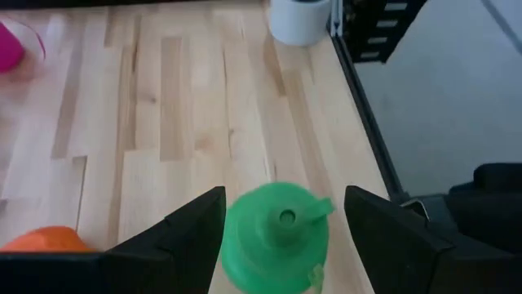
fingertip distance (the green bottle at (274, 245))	2.6 centimeters
